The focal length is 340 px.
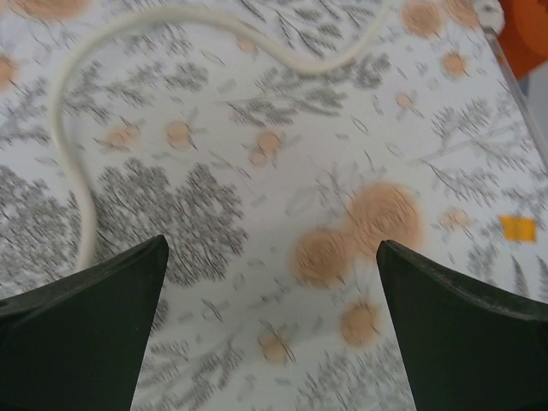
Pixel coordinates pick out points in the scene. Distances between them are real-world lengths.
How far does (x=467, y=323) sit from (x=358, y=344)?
9.9cm

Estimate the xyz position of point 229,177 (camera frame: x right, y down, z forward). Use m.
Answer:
(-0.024, -0.014, 0.175)

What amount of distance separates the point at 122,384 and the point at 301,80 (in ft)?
0.56

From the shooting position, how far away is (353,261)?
0.18 meters

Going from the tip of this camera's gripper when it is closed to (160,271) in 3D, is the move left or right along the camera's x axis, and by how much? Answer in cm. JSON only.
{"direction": "left", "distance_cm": 4.7}

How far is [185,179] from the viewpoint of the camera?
17.1 cm

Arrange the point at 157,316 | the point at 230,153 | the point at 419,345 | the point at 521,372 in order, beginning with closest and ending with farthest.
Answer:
the point at 521,372 → the point at 419,345 → the point at 157,316 → the point at 230,153

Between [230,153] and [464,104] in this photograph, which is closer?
[230,153]

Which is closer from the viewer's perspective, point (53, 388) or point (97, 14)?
point (53, 388)

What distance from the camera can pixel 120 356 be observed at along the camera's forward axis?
10.6cm

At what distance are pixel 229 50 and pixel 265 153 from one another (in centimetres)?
6.4

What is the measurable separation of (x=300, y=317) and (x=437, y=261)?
0.277 feet

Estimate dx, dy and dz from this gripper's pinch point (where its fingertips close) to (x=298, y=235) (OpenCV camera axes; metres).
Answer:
(0.014, -0.003, 0.027)

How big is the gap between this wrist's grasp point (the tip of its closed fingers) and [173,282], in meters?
0.05

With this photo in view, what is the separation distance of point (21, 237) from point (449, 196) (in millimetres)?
223

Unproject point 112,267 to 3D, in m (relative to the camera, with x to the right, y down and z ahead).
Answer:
(-0.051, 0.020, 0.106)

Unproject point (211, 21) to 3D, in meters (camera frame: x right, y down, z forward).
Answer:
(-0.037, -0.105, 0.192)

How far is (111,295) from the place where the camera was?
100 mm

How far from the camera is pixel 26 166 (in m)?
0.16

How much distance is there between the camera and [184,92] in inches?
7.09

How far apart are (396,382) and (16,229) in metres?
0.20

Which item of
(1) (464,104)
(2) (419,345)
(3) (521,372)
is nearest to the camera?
(3) (521,372)

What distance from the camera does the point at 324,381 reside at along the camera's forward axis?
163 mm

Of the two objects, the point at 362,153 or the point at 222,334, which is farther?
the point at 362,153

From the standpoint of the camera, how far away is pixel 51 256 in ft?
0.50

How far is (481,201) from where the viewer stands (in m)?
0.20

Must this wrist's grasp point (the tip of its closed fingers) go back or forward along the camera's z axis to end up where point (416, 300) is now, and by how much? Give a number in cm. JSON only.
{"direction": "back", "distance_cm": 4.1}
